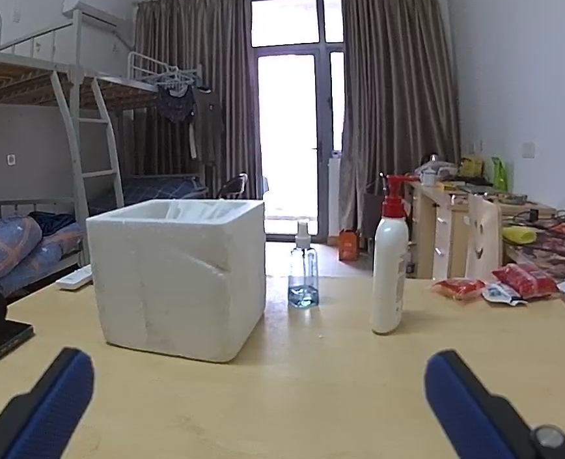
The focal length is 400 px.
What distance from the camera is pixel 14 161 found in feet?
8.33

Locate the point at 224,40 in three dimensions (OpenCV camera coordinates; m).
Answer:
(-0.571, -1.936, 3.725)

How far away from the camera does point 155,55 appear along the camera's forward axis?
12.777 ft

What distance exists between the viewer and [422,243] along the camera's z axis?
260.1 centimetres

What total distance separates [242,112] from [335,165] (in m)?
1.05

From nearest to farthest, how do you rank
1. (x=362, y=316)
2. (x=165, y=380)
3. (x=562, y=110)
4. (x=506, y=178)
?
(x=165, y=380)
(x=362, y=316)
(x=562, y=110)
(x=506, y=178)

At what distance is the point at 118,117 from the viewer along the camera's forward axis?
3.87 metres

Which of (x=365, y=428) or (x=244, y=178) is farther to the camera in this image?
(x=244, y=178)

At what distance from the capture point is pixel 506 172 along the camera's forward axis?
2268mm

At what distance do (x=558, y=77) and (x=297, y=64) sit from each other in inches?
111.54

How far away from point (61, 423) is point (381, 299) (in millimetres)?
444

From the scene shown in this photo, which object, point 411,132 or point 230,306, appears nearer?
point 230,306

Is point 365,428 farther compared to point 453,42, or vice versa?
point 453,42

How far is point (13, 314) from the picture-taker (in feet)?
1.72

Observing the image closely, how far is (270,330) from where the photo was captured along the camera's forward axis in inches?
20.06

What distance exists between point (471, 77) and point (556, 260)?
2686 mm

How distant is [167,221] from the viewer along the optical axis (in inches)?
15.72

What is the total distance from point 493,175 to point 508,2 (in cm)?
114.6

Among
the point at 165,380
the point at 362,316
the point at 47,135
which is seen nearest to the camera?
the point at 165,380

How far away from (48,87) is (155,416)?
250.6cm

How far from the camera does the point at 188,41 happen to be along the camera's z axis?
12.427ft

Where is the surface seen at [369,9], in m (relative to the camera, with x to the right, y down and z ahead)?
(0.874, -2.143, 3.417)

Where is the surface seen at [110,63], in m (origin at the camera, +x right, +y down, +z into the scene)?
(-1.764, -1.749, 3.639)
